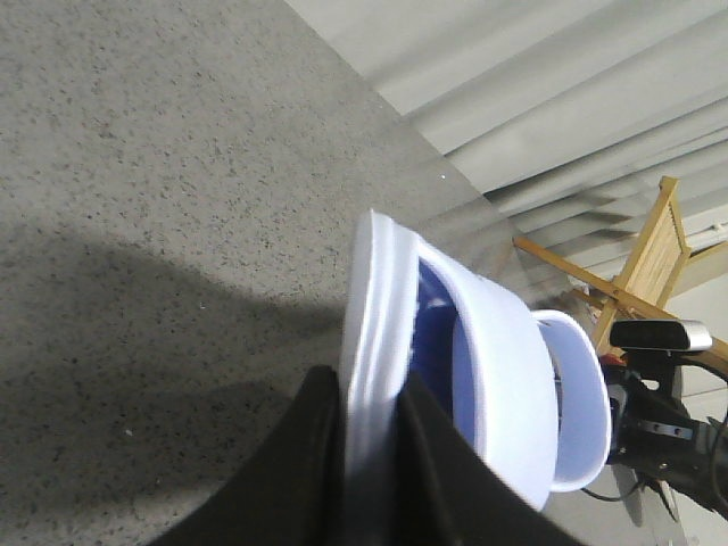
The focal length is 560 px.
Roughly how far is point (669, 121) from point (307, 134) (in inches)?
24.79

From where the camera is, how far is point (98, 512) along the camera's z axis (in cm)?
21.2

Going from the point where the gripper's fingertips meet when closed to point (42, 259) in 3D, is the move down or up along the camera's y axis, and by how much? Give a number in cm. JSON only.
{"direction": "up", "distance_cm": 2.9}

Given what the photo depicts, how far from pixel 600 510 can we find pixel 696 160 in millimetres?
597

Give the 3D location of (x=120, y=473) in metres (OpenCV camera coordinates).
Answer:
(-0.097, 0.088, 0.224)

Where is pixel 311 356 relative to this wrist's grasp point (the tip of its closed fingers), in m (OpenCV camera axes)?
(-0.034, 0.035, 0.245)

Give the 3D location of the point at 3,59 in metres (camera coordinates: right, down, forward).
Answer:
(-0.154, -0.081, 0.241)

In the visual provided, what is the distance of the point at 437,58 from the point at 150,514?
539 millimetres

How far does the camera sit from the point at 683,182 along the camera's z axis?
102.4cm

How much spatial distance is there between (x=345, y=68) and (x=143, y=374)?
424 millimetres

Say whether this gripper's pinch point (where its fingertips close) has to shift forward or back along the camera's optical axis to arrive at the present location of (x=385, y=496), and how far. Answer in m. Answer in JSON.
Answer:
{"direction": "back", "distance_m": 0.018}

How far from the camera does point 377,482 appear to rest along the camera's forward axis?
0.324 ft

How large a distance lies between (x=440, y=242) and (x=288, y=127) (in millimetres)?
291

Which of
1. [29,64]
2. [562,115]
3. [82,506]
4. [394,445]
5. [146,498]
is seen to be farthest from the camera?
[562,115]

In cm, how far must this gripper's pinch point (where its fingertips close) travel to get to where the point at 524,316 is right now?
9.7

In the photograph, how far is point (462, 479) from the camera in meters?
0.076

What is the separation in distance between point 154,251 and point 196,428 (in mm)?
87

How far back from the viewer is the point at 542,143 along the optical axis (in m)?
0.841

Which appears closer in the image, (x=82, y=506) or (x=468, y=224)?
(x=82, y=506)

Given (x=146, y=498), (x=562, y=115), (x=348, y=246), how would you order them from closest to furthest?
(x=146, y=498)
(x=348, y=246)
(x=562, y=115)

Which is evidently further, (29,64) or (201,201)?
(201,201)

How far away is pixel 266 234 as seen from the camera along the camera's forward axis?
36.4 centimetres

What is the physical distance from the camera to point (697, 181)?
1.029 meters

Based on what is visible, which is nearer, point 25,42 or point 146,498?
point 146,498

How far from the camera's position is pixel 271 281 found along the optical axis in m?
0.352

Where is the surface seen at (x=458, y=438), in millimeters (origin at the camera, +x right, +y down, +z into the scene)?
(15, 29, 87)

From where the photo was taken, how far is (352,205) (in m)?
0.493
